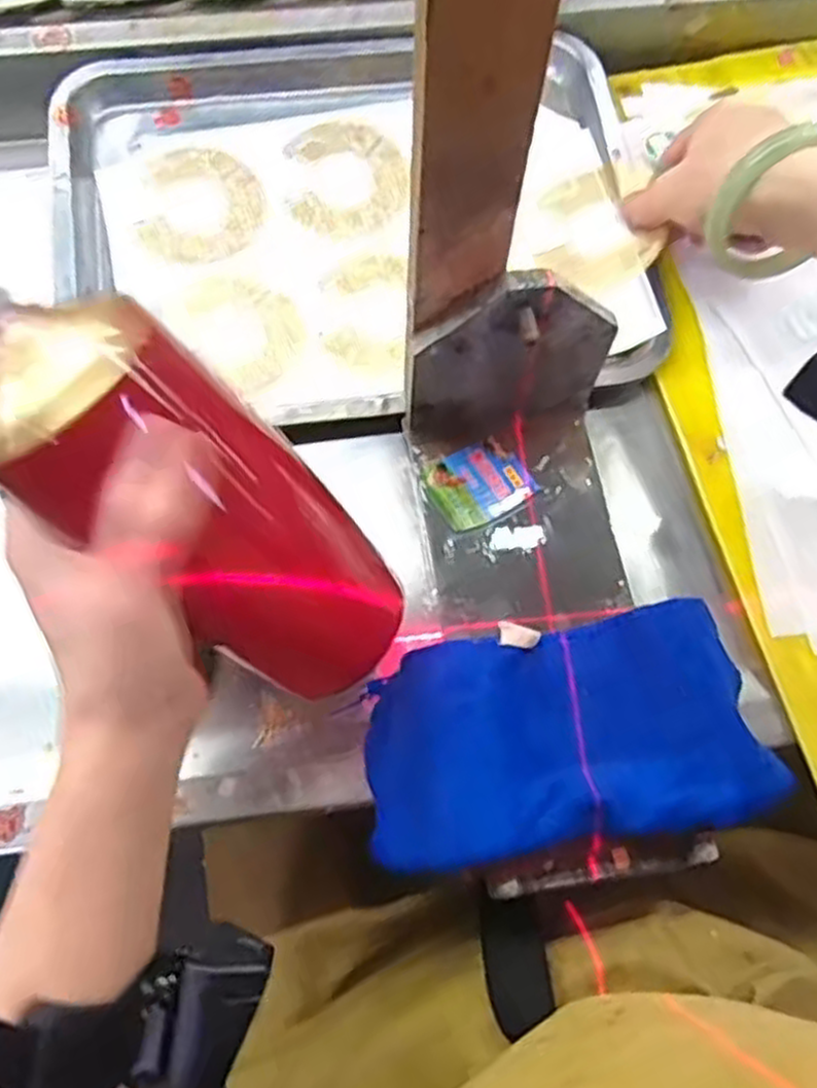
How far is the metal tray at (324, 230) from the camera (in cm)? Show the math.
Endpoints: (51, 226), (626, 182)
Physical size ≈ 35.1 cm
Apparent size = sqrt((626 - 51)^2 + (226 - 182)^2) = 577 px
Focal length ≈ 800 px
Distance from the camera = focal length * physical size / apparent size = 800 * 35.1 / 577 = 48.7 cm
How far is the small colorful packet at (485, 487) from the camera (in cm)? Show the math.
Endpoints: (435, 506), (519, 459)
Physical size ≈ 5.3 cm
Apparent size = sqrt((519 - 435)^2 + (506 - 459)^2) = 96 px
Distance from the camera = focal length * physical size / apparent size = 800 * 5.3 / 96 = 44.2 cm
